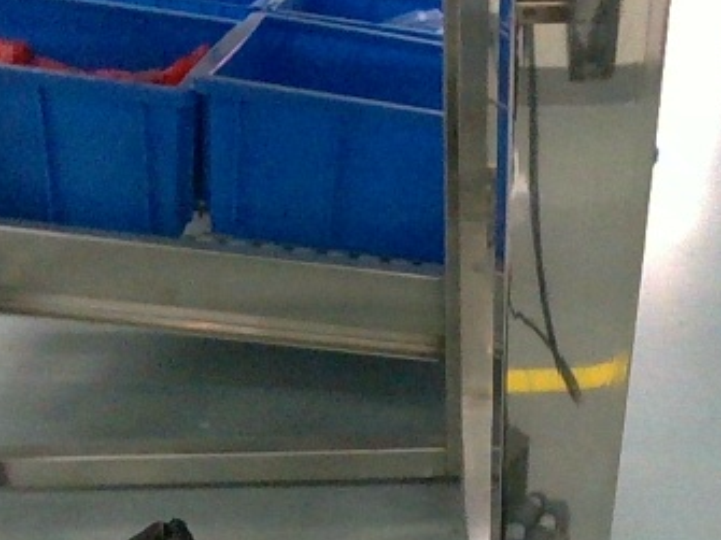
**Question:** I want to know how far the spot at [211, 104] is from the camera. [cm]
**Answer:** 90.5

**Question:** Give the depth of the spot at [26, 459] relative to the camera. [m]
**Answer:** 1.003

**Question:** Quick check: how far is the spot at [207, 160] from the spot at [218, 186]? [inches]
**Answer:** 1.1

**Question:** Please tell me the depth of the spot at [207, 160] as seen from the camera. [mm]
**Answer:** 947

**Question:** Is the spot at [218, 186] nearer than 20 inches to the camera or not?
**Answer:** No

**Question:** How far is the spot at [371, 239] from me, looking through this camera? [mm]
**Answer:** 974

